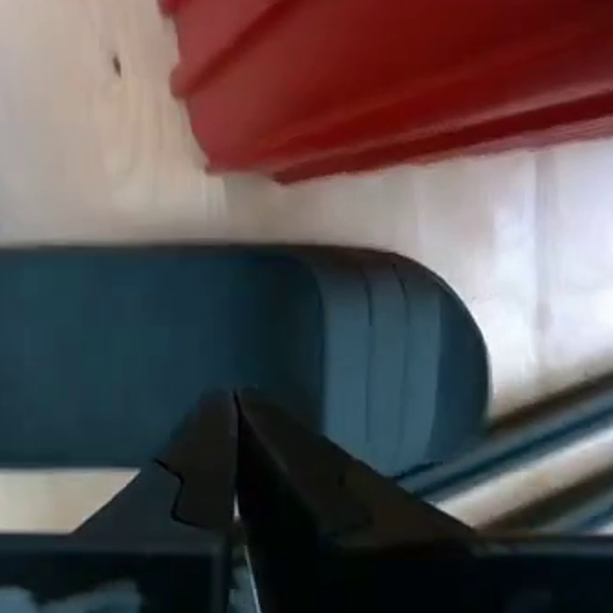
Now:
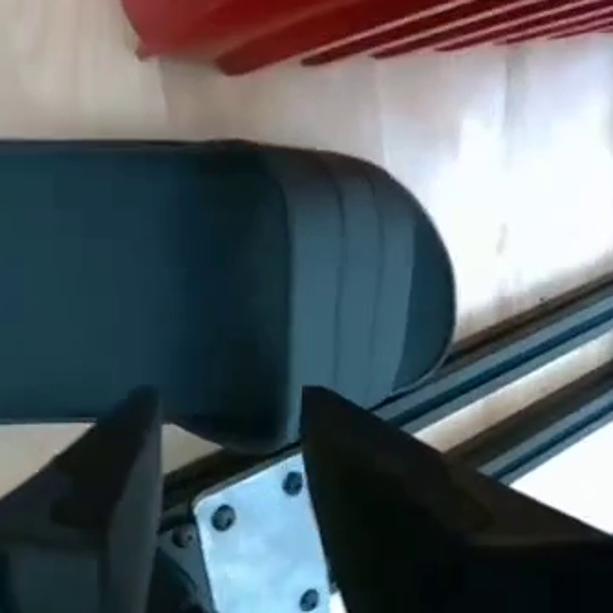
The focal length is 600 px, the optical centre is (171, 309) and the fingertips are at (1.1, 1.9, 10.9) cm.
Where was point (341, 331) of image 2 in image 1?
[371, 401]
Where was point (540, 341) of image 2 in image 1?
[585, 412]
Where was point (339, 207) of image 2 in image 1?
[367, 295]
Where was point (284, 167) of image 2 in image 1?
[319, 263]
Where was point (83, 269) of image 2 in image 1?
[159, 346]
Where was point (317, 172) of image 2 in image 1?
[349, 266]
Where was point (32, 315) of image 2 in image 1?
[119, 382]
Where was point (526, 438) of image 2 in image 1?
[573, 508]
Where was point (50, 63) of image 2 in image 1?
[135, 180]
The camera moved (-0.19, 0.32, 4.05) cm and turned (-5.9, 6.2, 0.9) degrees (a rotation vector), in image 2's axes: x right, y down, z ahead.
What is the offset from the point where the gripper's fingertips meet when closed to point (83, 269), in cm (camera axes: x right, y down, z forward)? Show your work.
In image 1: (159, 346)
Lens distortion: small
Without the rotation = (159, 346) rotated by (5.9, -6.2, -0.9) degrees = (94, 285)
Disparity in y = 285 − 269 = 16 px
Pixels from centre = 285 − 309 = -24 px
Depth = (focal length × move down − pixels from centre × move ahead) ÷ disparity = (600 × 0.32 − (-24) × 4.05) ÷ 16 = (192 − (-97.2)) ÷ 16 = 289.2 ÷ 16 = 18.1 cm
Right of the camera = (x − centre x) × depth ÷ focal length = (83 − 171) × 18.1 ÷ 600 = -2.7 cm
Down from the camera = (y − centre y) × depth ÷ focal length = (269 − 309) × 18.1 ÷ 600 = -1.2 cm
From the fingertips = (right, down, depth) − fingertips = (-2.7, -1.2, 18.1) − (1.1, 1.9, 10.9) = (-3.8, -3.1, 7.2) cm
Would the fingertips close on that exact spot? no
